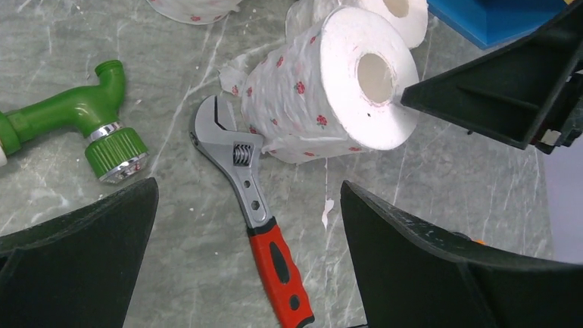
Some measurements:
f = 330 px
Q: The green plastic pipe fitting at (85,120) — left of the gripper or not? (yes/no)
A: yes
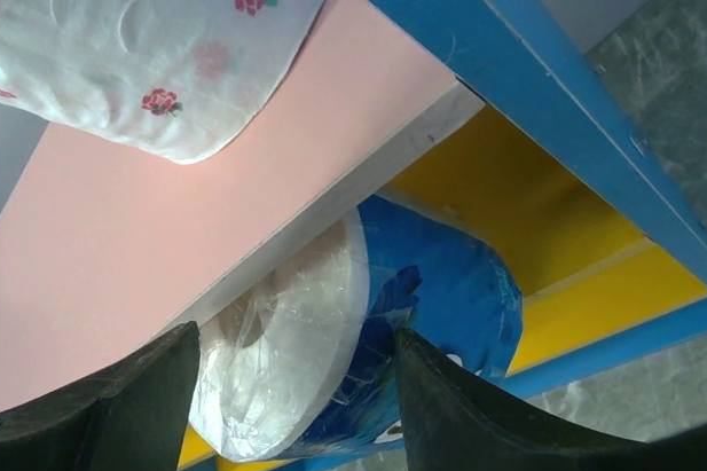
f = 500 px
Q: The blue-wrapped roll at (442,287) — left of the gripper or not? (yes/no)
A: no
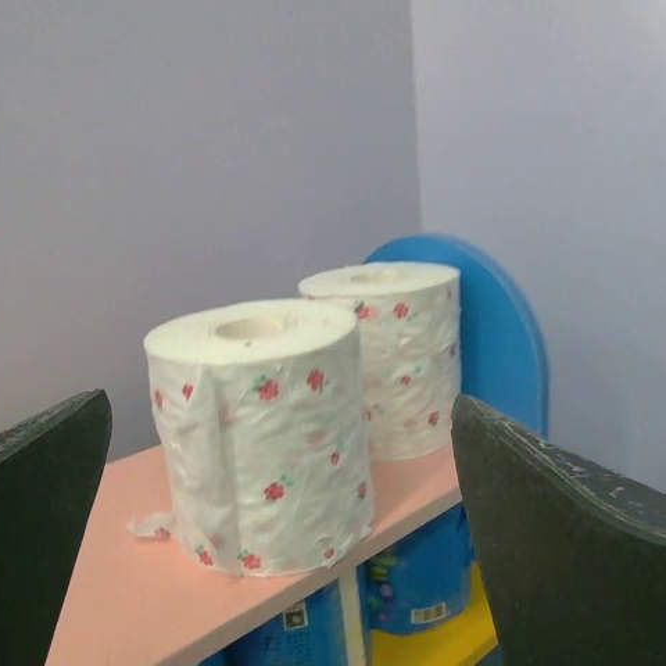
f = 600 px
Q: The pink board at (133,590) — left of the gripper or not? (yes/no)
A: yes
